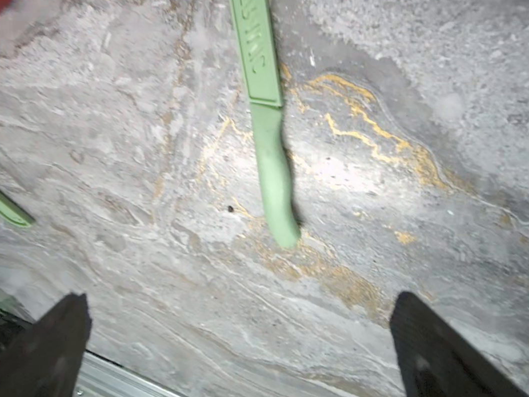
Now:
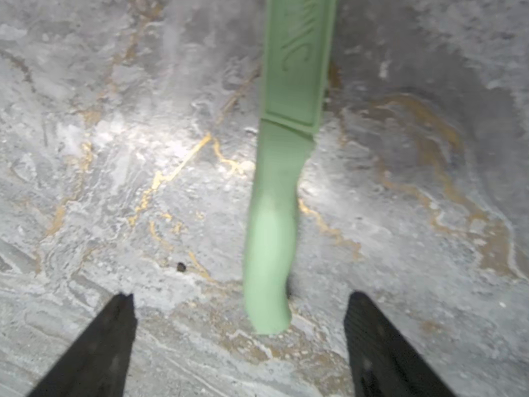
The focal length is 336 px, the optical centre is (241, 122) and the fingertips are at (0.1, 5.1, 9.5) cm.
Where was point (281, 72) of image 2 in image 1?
[252, 74]
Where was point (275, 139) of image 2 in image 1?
[258, 112]
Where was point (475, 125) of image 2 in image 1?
[378, 83]
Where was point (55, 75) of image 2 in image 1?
[146, 99]
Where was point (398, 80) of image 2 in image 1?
[322, 65]
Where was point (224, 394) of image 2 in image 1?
[278, 309]
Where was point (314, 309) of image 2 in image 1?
[320, 231]
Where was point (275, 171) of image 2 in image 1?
[261, 131]
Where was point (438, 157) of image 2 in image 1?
[363, 108]
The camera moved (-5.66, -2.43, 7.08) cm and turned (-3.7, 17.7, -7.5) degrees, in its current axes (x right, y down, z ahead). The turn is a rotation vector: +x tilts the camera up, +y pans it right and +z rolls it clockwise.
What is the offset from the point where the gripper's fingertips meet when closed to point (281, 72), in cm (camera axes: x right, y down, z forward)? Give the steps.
In image 1: (252, 74)
Lens distortion: small
Corrected for the turn = (252, 74) rotated by (3.7, -17.7, 7.5) degrees = (154, 44)
Disparity in x = 154 − 281 = -127 px
Pixels from centre = 154 − 241 = -87 px
Depth = (focal length × move right − pixels from centre × move ahead) ÷ disparity = (336 × (-5.66) − (-87) × 7.08) ÷ (-127) = (-1901.76 − (-615.96)) ÷ (-127) = -1285.8 ÷ (-127) = 10.1 cm
Right of the camera = (x − centre x) × depth ÷ focal length = (281 − 241) × 10.1 ÷ 336 = 1.2 cm
Down from the camera = (y − centre y) × depth ÷ focal length = (72 − 122) × 10.1 ÷ 336 = -1.5 cm
From the fingertips = (right, down, depth) − fingertips = (1.2, -1.5, 10.1) − (0.1, 5.1, 9.5) = (1.1, -6.6, 0.6) cm
If I closed now, would that point be between the fingertips? no
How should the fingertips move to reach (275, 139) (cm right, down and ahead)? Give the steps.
In image 1: (258, 112)
Lens distortion: small
Corrected for the turn = (258, 112) rotated by (3.7, -17.7, 7.5) degrees = (155, 85)
Disparity in x = 155 − 275 = -120 px
Pixels from centre = 155 − 241 = -86 px
Depth = (focal length × move right − pixels from centre × move ahead) ÷ disparity = (336 × (-5.66) − (-86) × 7.08) ÷ (-120) = (-1901.76 − (-608.88)) ÷ (-120) = -1292.88 ÷ (-120) = 10.8 cm
Right of the camera = (x − centre x) × depth ÷ focal length = (275 − 241) × 10.8 ÷ 336 = 1.1 cm
Down from the camera = (y − centre y) × depth ÷ focal length = (139 − 122) × 10.8 ÷ 336 = 0.5 cm
From the fingertips = (right, down, depth) − fingertips = (1.1, 0.5, 10.8) − (0.1, 5.1, 9.5) = (1.0, -4.6, 1.3) cm
If I closed now, would that point be between the fingertips? no
